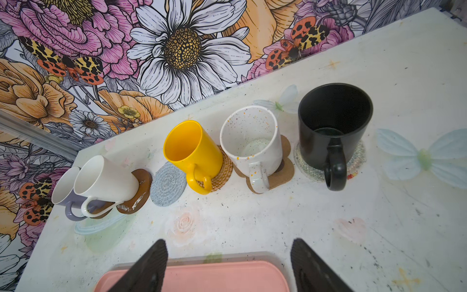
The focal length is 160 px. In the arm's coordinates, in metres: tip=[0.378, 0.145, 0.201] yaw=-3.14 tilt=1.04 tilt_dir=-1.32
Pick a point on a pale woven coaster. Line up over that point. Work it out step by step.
Pale woven coaster: pixel (313, 173)
Where the gripper would land: (277, 252)
Gap right in the image: about 0.077 m
Gap up in the image: about 0.106 m
Image right, in the arm's axes = (cos(yaw), sin(yaw)) = (cos(-3.14), sin(-3.14)) = (-1.000, -0.002)
Image up, in the arm's axes = (-sin(yaw), cos(yaw)) = (0.002, -1.000)
Move = gap right * image right + gap up * image up = 0.077 * (-1.000, -0.002) + 0.106 * (0.002, -1.000) = (-0.077, -0.106) m
Goal = tip + move = (0.378, 0.145) + (-0.077, -0.106) = (0.301, 0.039) m
Distance to move = sqrt((-0.077)^2 + (-0.106)^2) = 0.131 m
Lined up before moving (within 0.02 m)? 0.131 >= 0.02, so no
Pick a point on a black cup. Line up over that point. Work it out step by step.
Black cup: pixel (336, 107)
Where the gripper would land: (277, 252)
Gap right in the image: about 0.122 m
Gap up in the image: about 0.172 m
Image right, in the arm's axes = (cos(yaw), sin(yaw)) = (cos(-3.14), sin(-3.14)) = (-1.000, -0.002)
Image up, in the arm's axes = (-sin(yaw), cos(yaw)) = (0.002, -1.000)
Move = gap right * image right + gap up * image up = 0.122 * (-1.000, -0.002) + 0.172 * (0.002, -1.000) = (-0.122, -0.172) m
Goal = tip + move = (0.378, 0.145) + (-0.122, -0.172) = (0.256, -0.027) m
Distance to move = sqrt((-0.122)^2 + (-0.172)^2) = 0.211 m
Lined up before moving (within 0.02 m)? 0.211 >= 0.02, so no
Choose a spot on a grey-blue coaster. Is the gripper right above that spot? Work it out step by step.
Grey-blue coaster: pixel (169, 180)
Where the gripper would land: (277, 252)
Gap right in the image: about -0.230 m
Gap up in the image: about 0.142 m
Image right, in the arm's axes = (cos(yaw), sin(yaw)) = (cos(-3.14), sin(-3.14)) = (-1.000, -0.002)
Image up, in the arm's axes = (-sin(yaw), cos(yaw)) = (0.002, -1.000)
Move = gap right * image right + gap up * image up = -0.230 * (-1.000, -0.002) + 0.142 * (0.002, -1.000) = (0.230, -0.142) m
Goal = tip + move = (0.378, 0.145) + (0.230, -0.142) = (0.608, 0.003) m
Distance to move = sqrt(0.230^2 + (-0.142)^2) = 0.270 m
Lined up (within 0.02 m)? 0.270 >= 0.02, so no
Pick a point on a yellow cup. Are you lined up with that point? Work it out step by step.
Yellow cup: pixel (193, 155)
Where the gripper would land: (277, 252)
Gap right in the image: about -0.099 m
Gap up in the image: about 0.129 m
Image right, in the arm's axes = (cos(yaw), sin(yaw)) = (cos(-3.14), sin(-3.14)) = (-1.000, -0.002)
Image up, in the arm's axes = (-sin(yaw), cos(yaw)) = (0.002, -1.000)
Move = gap right * image right + gap up * image up = -0.099 * (-1.000, -0.002) + 0.129 * (0.002, -1.000) = (0.099, -0.129) m
Goal = tip + move = (0.378, 0.145) + (0.099, -0.129) = (0.477, 0.016) m
Distance to move = sqrt(0.099^2 + (-0.129)^2) = 0.163 m
Lined up (within 0.02 m)? 0.163 >= 0.02, so no
